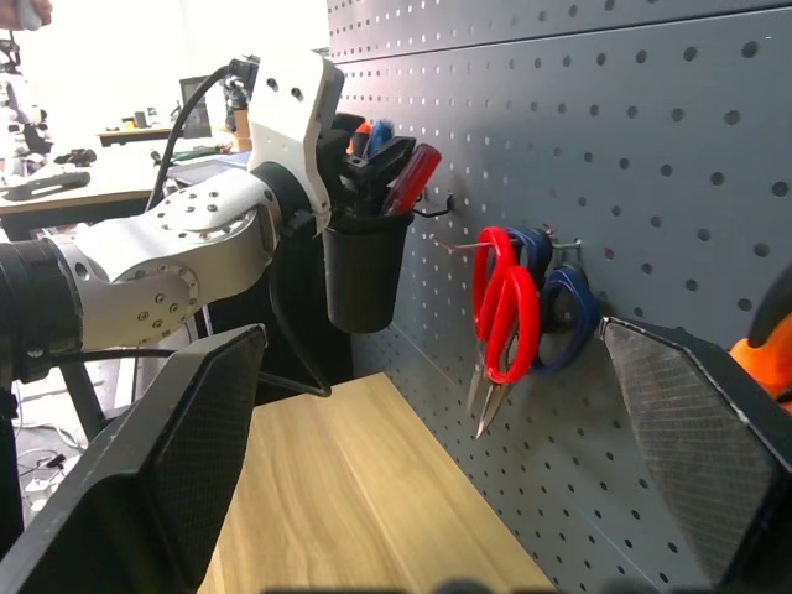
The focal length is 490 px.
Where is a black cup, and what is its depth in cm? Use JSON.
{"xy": [369, 302], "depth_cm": 40.6}
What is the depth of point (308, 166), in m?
0.290
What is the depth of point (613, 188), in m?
0.246
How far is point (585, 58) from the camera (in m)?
0.245
